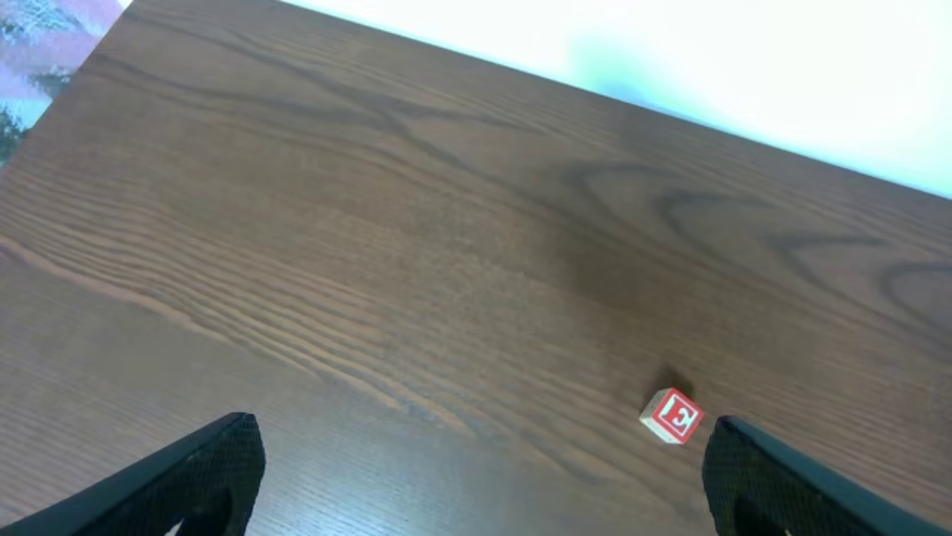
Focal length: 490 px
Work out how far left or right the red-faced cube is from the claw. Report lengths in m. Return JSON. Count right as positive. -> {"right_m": 0.145}
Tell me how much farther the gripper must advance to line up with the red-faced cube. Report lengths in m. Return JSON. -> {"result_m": 0.205}
